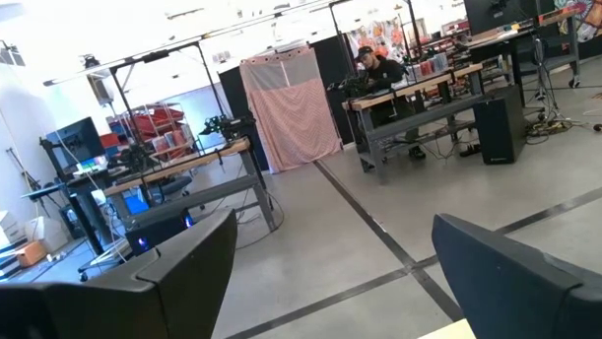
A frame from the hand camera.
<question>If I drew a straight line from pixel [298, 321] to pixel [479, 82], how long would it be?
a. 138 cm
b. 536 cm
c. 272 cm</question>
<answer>c.</answer>
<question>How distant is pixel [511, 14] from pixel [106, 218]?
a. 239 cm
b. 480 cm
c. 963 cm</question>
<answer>b.</answer>
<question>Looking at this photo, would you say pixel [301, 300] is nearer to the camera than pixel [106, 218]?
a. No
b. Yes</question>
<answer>b.</answer>
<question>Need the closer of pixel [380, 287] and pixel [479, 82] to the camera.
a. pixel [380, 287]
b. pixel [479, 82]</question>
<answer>a.</answer>
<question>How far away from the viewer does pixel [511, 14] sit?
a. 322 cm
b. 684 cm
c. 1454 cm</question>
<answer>a.</answer>
